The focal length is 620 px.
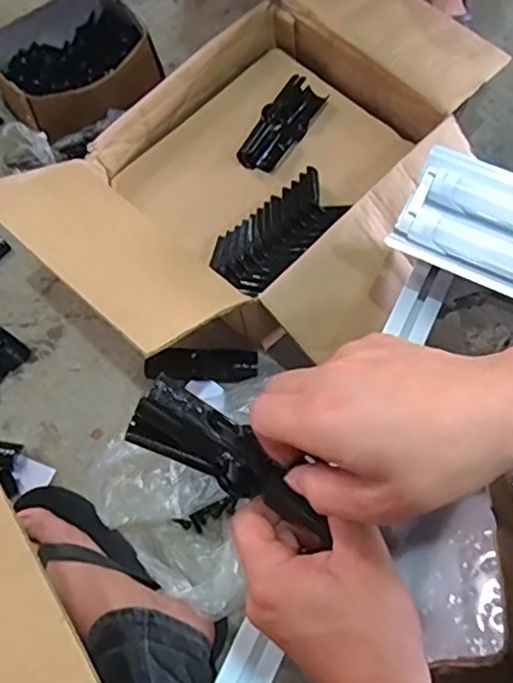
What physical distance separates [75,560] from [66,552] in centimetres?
1.2

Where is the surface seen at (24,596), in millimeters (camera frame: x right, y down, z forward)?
(-143, 156, 389)

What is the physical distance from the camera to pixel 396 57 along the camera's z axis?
29.21 inches

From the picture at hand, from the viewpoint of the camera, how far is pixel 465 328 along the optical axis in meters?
0.746

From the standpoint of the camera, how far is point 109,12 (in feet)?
3.025

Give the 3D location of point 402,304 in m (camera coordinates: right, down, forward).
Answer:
(0.143, -0.037, 0.607)

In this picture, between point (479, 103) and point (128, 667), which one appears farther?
point (479, 103)

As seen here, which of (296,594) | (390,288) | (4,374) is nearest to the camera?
(296,594)

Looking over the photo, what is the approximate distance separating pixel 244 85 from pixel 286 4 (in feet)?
0.374

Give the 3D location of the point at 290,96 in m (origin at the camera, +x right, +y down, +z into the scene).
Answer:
(0.044, -0.310, 0.793)

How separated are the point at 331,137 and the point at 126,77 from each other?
1.008ft

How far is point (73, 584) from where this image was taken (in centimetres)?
58.3

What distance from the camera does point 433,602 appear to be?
567 mm

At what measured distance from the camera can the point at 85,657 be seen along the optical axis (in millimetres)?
375

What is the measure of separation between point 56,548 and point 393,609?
418 millimetres

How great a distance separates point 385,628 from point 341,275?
42.4cm

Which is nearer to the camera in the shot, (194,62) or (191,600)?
(191,600)

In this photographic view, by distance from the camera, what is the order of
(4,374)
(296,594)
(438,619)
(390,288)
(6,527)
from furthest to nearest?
1. (4,374)
2. (390,288)
3. (438,619)
4. (6,527)
5. (296,594)

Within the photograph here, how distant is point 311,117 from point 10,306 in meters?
0.448

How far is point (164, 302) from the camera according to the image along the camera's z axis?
599 mm

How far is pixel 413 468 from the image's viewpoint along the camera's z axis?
0.869ft

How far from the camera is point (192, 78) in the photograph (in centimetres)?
78.5
